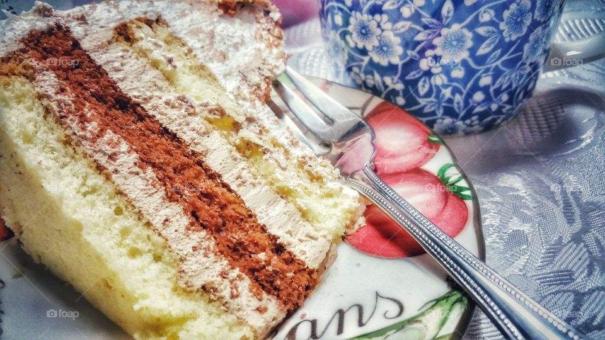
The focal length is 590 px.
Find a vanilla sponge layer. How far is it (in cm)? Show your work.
Position in the image: (249, 133)
Opposite edges: (128, 22), (350, 226)
Size in the image = √((350 − 128)² + (226 − 22)²) = 301 px
Physical size ≈ 9.7 cm
Distance from the camera = focal length × physical size / size in the image = 590 × 9.7 / 301 = 19.0 cm
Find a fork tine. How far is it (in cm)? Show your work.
Position in the image: (320, 98)
Opposite edges: (285, 70), (357, 119)
Size in the image = √((357 − 285)² + (119 − 70)²) = 87 px
Physical size ≈ 3.1 cm
Distance from the camera = focal length × physical size / size in the image = 590 × 3.1 / 87 = 21.0 cm
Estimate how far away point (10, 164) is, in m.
0.176
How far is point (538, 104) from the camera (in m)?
0.238
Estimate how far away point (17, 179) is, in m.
0.177
